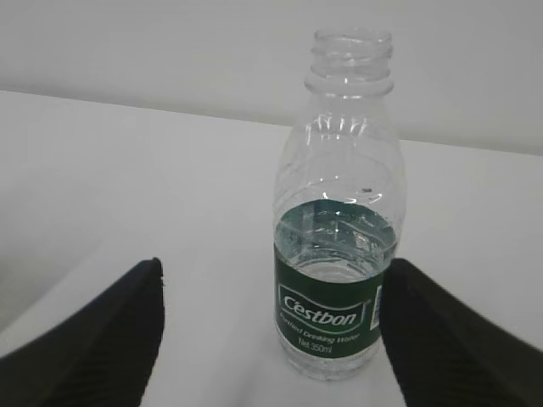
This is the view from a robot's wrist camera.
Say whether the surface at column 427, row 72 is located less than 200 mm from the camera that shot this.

no

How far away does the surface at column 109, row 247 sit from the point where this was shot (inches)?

12 in

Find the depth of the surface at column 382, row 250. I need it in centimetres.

18 cm

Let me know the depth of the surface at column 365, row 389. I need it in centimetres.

22 cm

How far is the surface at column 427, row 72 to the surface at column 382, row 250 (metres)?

0.30 m

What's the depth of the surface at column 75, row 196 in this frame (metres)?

0.37 m

